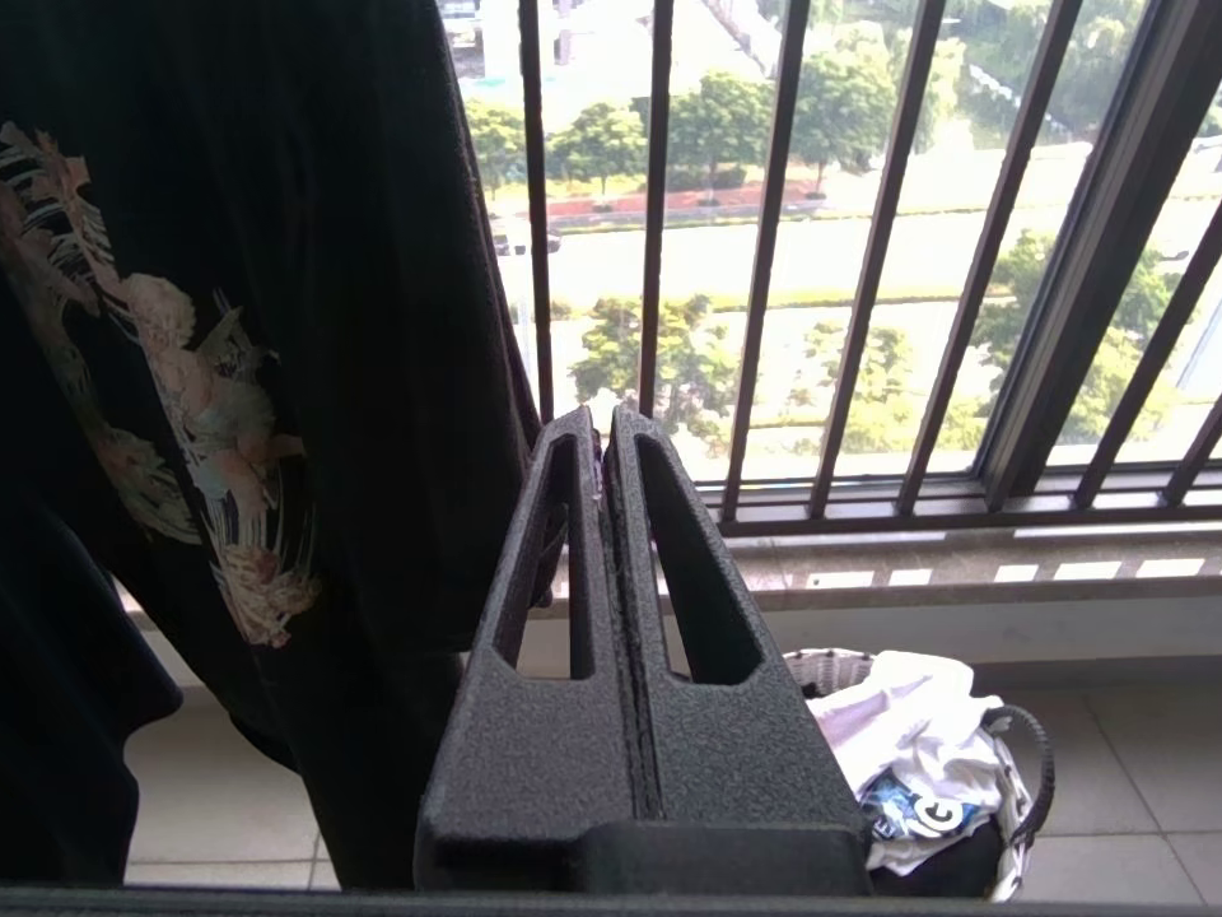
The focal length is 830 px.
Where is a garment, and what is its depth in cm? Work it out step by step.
Pixel: (901, 721)
Edges: (886, 653), (956, 843)
Apparent size = √((956 - 886)² + (843 - 653)²) = 202 px
True size ≈ 21.1 cm
Depth = focal length · true size / apparent size = 830 · 21.1 / 202 = 86.7 cm
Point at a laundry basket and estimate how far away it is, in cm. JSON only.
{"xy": [828, 670], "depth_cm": 101.1}
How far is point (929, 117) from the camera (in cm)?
85.0
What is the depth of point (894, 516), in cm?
117.8
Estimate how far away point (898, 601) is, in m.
1.168
